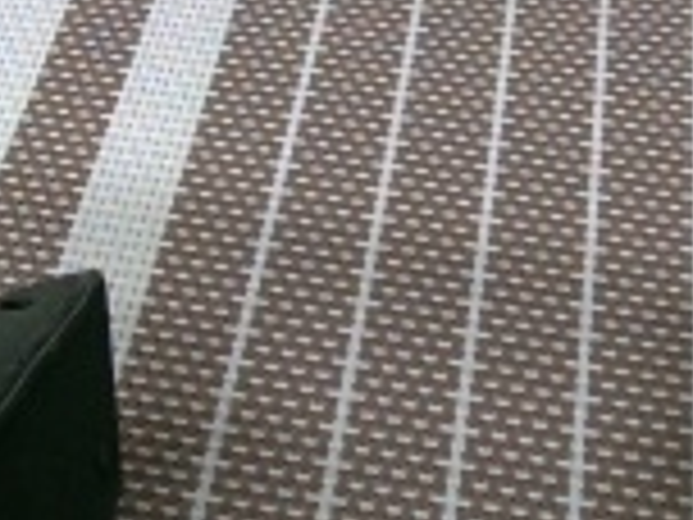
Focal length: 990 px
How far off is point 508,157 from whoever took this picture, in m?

0.125 meters

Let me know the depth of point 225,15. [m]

0.138 meters

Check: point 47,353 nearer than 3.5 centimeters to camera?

no

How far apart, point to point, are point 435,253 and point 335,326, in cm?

1.5 centimeters

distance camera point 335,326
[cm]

11.3 centimeters

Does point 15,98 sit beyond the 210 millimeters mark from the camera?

no

